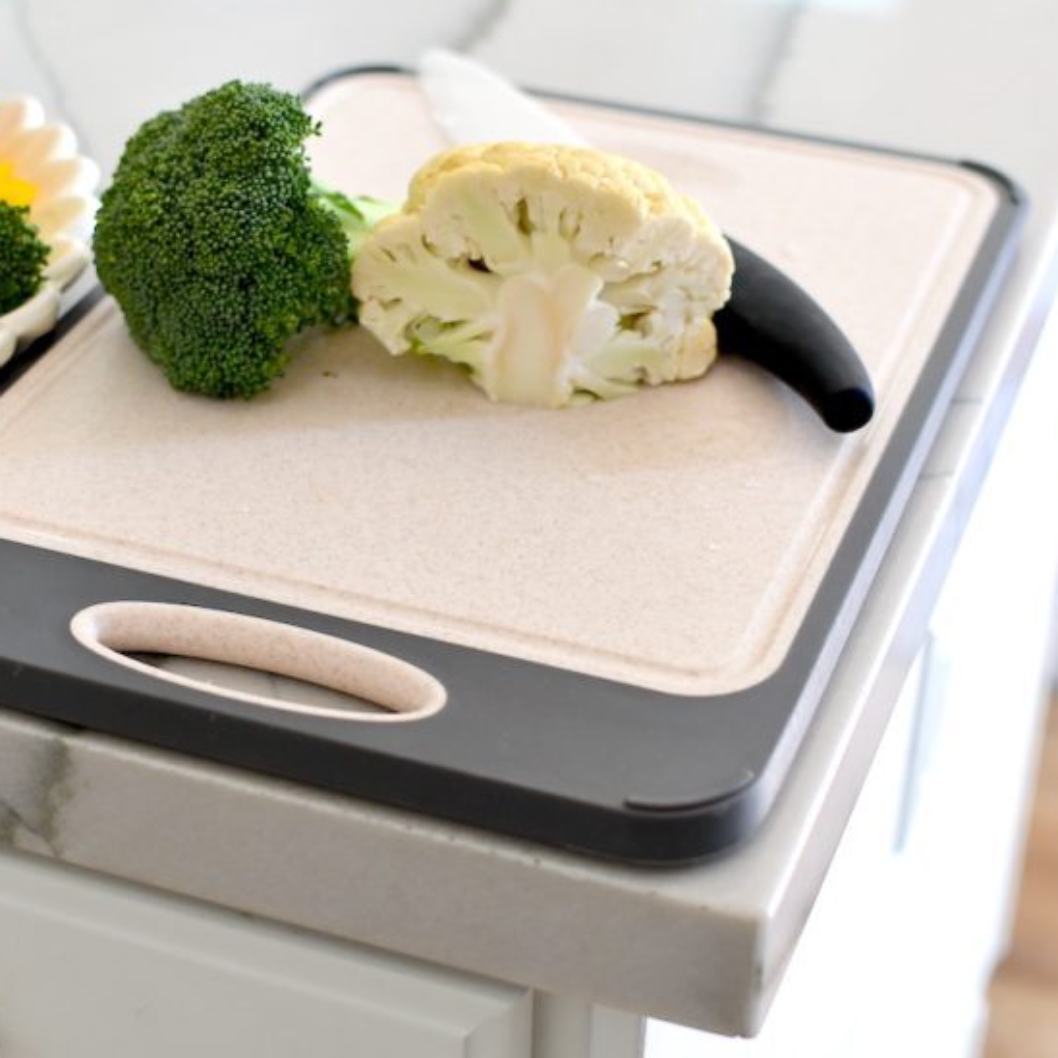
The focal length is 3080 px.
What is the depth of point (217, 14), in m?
1.339
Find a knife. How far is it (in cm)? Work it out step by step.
Location: (757, 280)
Endpoints: (421, 56), (869, 400)
Size in pixels = sqrt((869 - 421)^2 + (400 - 56)^2) = 565 px
Actual size ≈ 18.5 cm
Depth = focal length * actual size / size in pixels = 3080 * 18.5 / 565 = 100.8 cm
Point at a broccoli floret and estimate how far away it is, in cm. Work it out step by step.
Location: (226, 240)
Endpoints: (219, 394), (234, 82)
Size in pixels = sqrt((234 - 219)^2 + (394 - 82)^2) = 312 px
Actual size ≈ 10.1 cm
Depth = focal length * actual size / size in pixels = 3080 * 10.1 / 312 = 99.7 cm
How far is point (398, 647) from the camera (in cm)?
89.3
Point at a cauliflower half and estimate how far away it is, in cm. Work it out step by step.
Location: (547, 275)
Endpoints: (358, 255), (728, 290)
Size in pixels = sqrt((728 - 358)^2 + (290 - 255)^2) = 372 px
Actual size ≈ 11.9 cm
Depth = focal length * actual size / size in pixels = 3080 * 11.9 / 372 = 98.5 cm
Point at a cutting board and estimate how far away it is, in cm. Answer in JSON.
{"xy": [445, 524], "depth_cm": 94.9}
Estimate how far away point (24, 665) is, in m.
0.884
